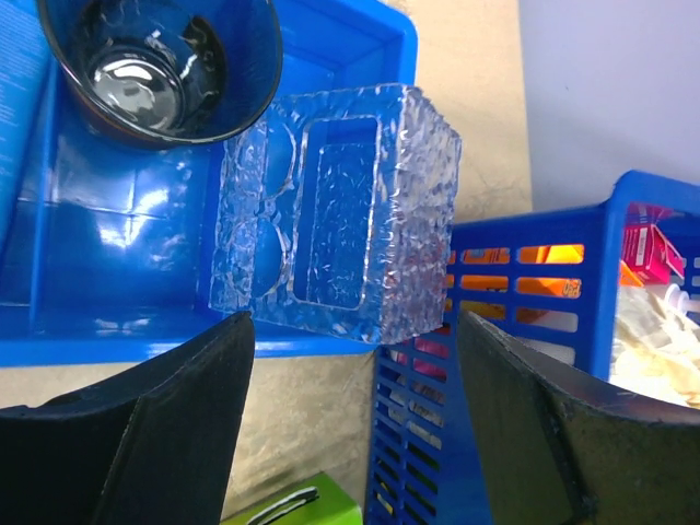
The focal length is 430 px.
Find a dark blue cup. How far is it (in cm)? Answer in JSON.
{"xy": [166, 73], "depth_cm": 23.5}
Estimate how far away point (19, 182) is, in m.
0.206
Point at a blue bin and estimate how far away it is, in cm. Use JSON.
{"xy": [423, 480], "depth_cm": 30.4}
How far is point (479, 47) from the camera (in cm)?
40.8
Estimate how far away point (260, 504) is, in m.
0.305
